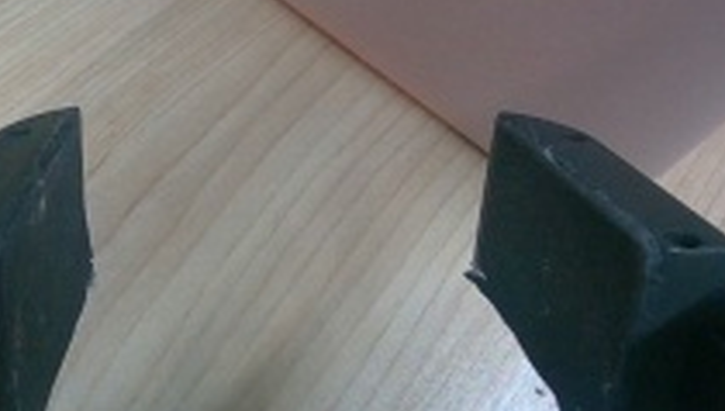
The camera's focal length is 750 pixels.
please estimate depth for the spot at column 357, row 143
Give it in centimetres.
I'd estimate 19cm.
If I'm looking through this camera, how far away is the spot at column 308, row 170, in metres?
About 0.18m from the camera.
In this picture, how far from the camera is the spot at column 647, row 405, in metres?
It's roughly 0.09m from the lens.
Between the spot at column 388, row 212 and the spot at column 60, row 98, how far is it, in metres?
Close to 0.09m.
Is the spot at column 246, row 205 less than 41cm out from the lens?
Yes
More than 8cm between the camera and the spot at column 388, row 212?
Yes
